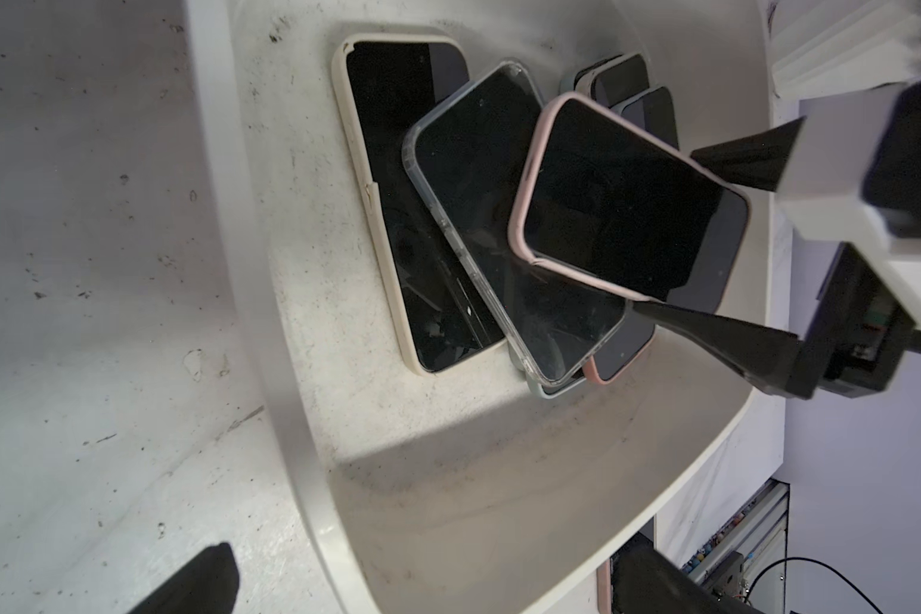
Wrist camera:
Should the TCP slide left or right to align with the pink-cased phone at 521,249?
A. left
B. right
B
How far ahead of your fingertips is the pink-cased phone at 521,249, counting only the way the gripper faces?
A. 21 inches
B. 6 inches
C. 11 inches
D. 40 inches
B
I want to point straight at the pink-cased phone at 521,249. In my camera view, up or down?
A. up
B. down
A
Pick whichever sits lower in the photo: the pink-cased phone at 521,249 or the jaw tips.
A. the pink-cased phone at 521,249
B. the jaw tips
B
